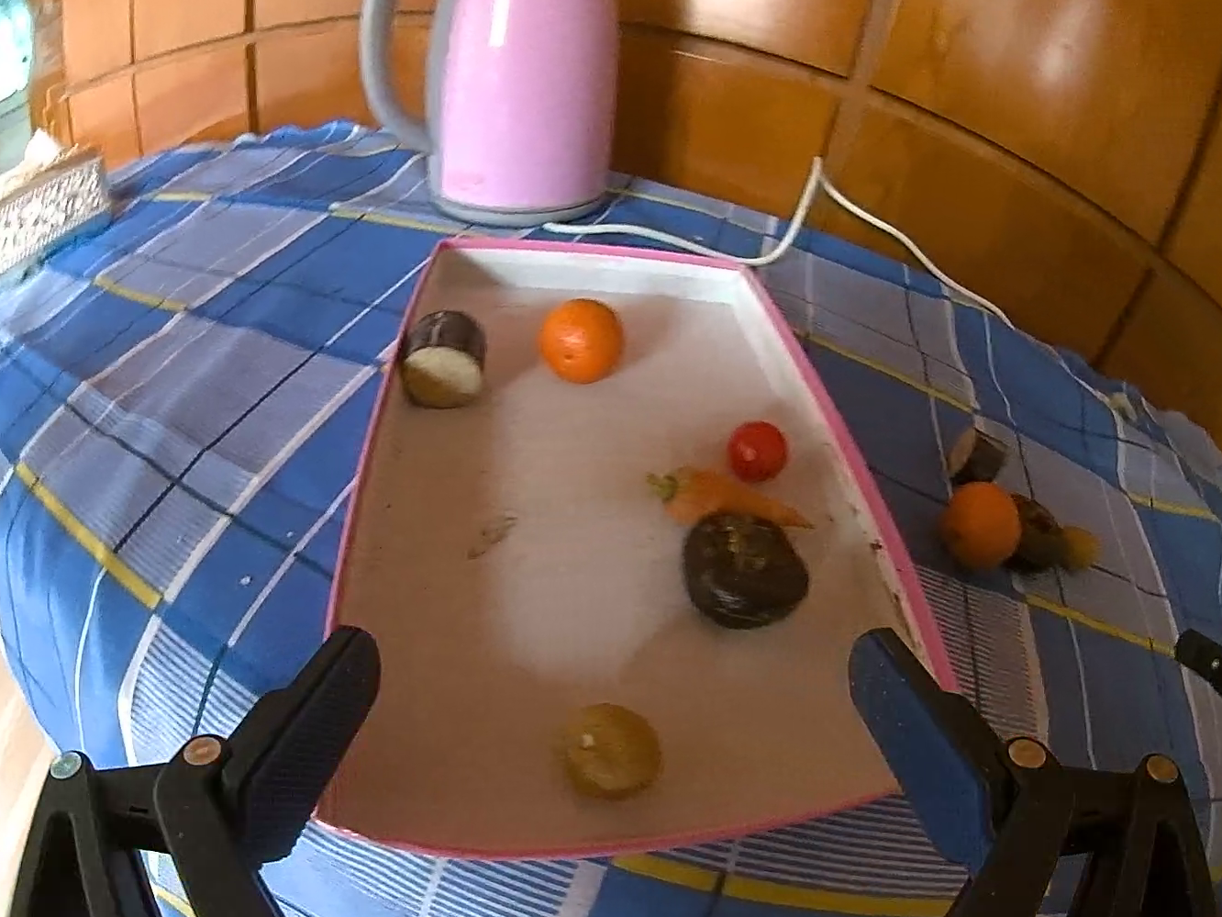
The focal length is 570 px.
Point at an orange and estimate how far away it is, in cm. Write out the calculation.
Pixel: (579, 343)
Edge pixels: (538, 341), (623, 341)
Apparent span = 623 − 538 = 85 px
Real span ≈ 3.7 cm
Distance from the camera = focal length × real span ÷ apparent span = 570 × 3.7 ÷ 85 = 24.8 cm
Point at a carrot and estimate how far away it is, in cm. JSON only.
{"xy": [691, 492], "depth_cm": 20.0}
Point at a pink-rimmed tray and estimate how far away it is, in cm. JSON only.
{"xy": [497, 637], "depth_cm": 16.9}
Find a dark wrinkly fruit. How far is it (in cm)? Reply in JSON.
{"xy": [747, 575], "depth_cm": 17.1}
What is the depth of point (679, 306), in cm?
32.3
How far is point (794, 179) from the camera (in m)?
0.470
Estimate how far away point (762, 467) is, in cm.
22.1
